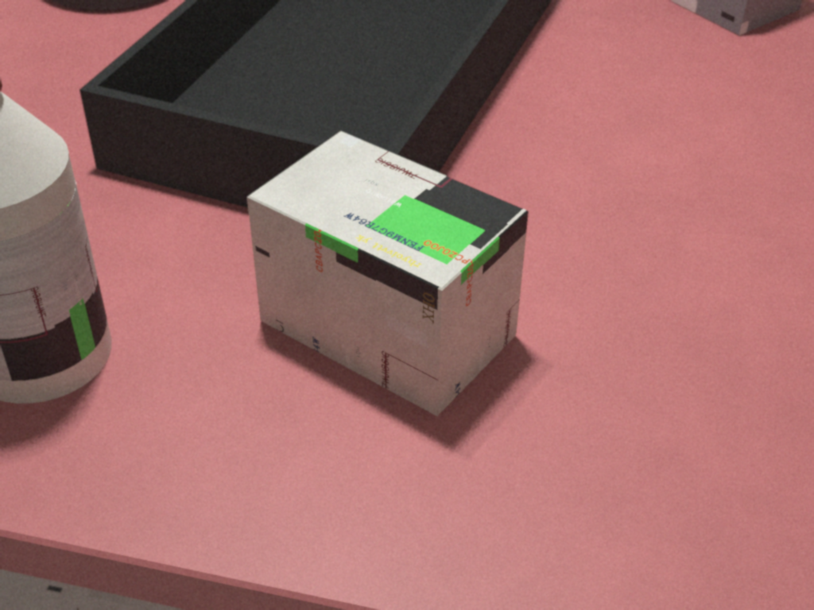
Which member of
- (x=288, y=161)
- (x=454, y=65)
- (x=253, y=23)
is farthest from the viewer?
(x=253, y=23)

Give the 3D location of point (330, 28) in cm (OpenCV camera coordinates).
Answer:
(-5.4, -19.5, 79.4)

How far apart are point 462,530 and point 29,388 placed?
0.21m

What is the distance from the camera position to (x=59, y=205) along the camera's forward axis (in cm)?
47.7

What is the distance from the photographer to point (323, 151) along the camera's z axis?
21.48 inches

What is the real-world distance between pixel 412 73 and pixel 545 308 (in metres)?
0.24

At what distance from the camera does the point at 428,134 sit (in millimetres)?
630

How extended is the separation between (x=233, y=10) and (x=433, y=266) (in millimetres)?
360

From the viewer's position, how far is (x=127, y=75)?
0.66 meters

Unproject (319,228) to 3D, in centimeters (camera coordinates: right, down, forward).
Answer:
(-3.9, -3.4, 50.0)

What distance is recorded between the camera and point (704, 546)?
18.48 inches

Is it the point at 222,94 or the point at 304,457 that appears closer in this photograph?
the point at 304,457

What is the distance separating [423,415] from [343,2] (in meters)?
0.41

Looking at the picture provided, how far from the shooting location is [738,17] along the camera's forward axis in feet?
2.59

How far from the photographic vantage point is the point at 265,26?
79.6cm

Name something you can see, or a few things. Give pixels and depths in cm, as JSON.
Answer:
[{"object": "box", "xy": [388, 268], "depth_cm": 48.4}]

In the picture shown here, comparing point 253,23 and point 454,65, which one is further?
point 253,23

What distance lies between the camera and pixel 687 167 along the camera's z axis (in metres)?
0.68
